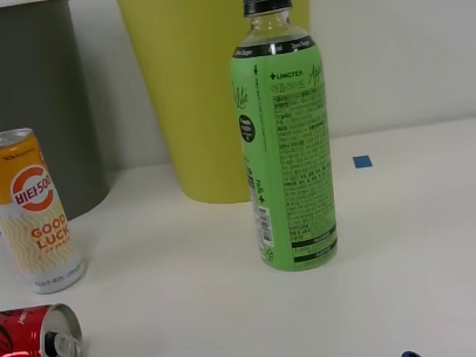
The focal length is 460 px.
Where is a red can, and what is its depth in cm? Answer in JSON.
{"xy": [9, 350], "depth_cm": 26.6}
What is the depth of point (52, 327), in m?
0.29
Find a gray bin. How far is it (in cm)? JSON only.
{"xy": [22, 96], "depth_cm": 46.2}
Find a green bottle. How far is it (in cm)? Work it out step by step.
Position in the image: (284, 142)
Edge pixels: (240, 128), (326, 116)
Size in the image = √((326 − 240)² + (128 − 116)²) = 87 px
True size ≈ 6.0 cm
Depth = focal length × true size ÷ size in the image = 460 × 6.0 ÷ 87 = 31.7 cm
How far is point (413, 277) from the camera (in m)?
0.33
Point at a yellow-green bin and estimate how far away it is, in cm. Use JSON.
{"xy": [197, 62], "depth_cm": 42.3}
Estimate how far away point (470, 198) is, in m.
0.42
